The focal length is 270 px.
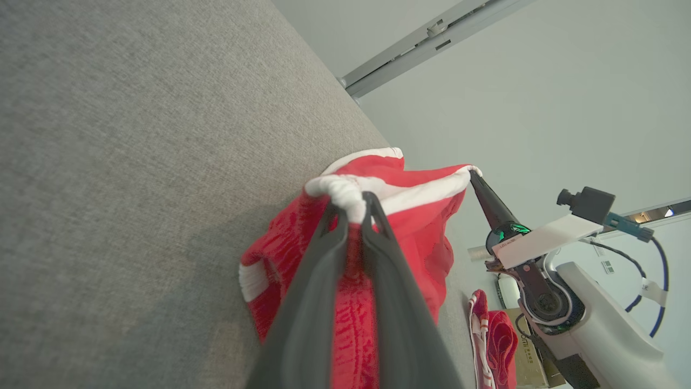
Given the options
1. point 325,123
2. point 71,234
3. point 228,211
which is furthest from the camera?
point 325,123

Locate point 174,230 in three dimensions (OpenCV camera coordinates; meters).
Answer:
(-0.074, 0.020, 0.113)

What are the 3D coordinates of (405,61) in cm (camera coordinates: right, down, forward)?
(14.6, -30.1, 63.7)

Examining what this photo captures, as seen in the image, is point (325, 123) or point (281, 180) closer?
point (281, 180)

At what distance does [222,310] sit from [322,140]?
0.500 feet

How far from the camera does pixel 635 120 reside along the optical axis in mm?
703

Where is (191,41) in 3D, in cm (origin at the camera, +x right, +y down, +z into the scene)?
(-9.0, -8.5, 15.1)

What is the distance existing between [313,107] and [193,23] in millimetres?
108

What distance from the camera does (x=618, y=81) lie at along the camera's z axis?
0.625 meters

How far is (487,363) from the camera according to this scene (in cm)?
38.6

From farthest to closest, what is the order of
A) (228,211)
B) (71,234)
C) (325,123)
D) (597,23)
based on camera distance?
(597,23), (325,123), (228,211), (71,234)

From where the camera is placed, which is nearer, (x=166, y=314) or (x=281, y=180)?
(x=166, y=314)

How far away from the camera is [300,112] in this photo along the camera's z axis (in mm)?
220

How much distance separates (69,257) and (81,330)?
0.96 inches

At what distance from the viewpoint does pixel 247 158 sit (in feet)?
0.516

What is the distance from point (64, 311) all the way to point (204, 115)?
0.335 feet

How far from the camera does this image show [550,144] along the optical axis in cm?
79.2

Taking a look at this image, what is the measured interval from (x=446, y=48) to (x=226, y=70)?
1.935ft

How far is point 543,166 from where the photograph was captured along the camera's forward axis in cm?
86.2

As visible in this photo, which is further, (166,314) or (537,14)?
(537,14)

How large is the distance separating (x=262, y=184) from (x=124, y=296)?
85mm

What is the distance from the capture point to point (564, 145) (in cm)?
78.8

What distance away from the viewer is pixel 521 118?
0.730 metres
